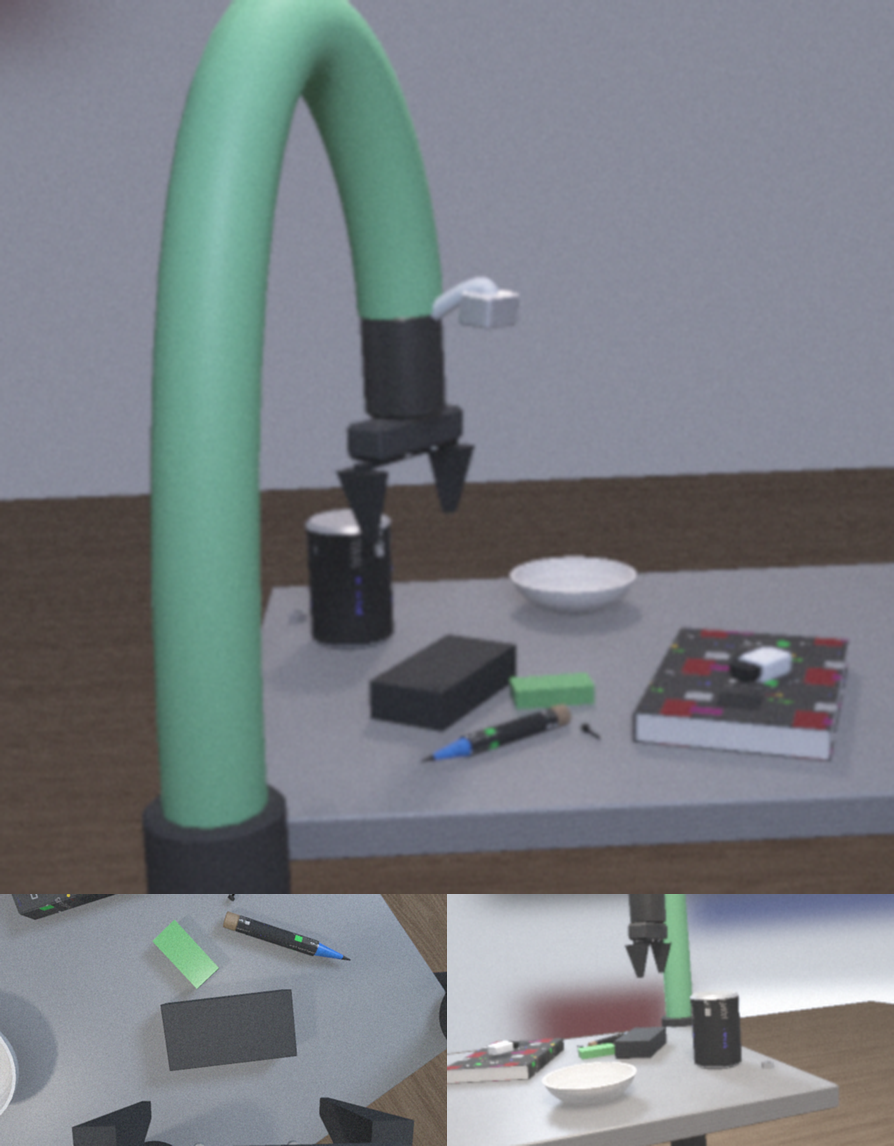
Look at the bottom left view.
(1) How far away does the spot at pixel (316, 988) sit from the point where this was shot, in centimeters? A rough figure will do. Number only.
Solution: 29
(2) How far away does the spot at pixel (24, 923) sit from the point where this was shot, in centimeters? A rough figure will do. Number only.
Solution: 28
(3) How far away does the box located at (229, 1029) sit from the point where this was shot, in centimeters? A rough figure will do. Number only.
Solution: 26
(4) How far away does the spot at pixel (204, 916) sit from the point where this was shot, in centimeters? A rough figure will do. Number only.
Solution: 28
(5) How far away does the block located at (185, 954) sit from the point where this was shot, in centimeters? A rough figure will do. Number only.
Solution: 27
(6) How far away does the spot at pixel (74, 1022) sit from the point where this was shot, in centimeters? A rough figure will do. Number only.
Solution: 29
